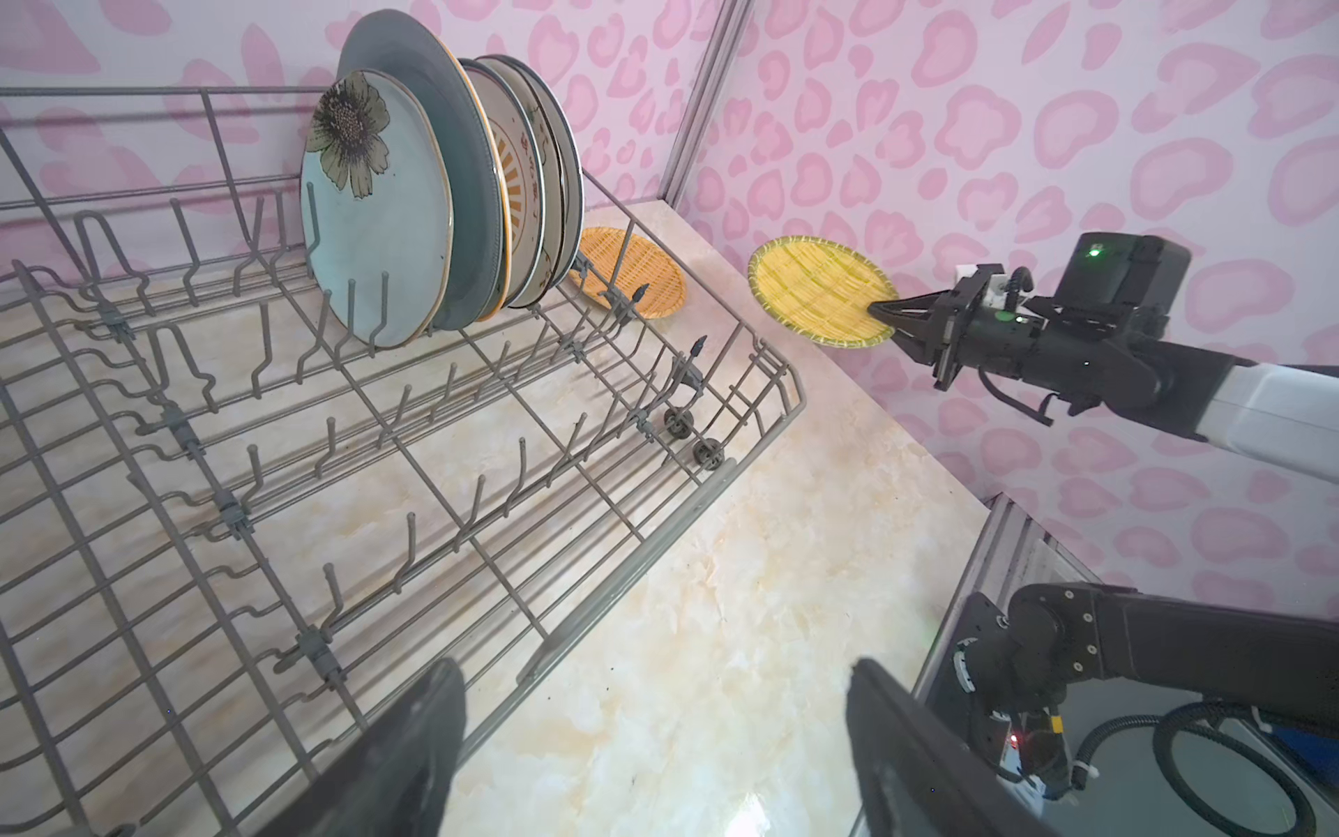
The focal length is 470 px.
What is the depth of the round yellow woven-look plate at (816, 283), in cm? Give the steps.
Physical size ≈ 14.5 cm
Opposite edges: (753, 255), (867, 312)
Apparent size = sqrt((867 - 753)^2 + (312 - 255)^2) = 127 px
Depth = focal length * physical size / apparent size = 470 * 14.5 / 127 = 53.7 cm
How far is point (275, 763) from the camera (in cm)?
26.1
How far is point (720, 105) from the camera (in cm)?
78.5
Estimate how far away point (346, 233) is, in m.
0.407
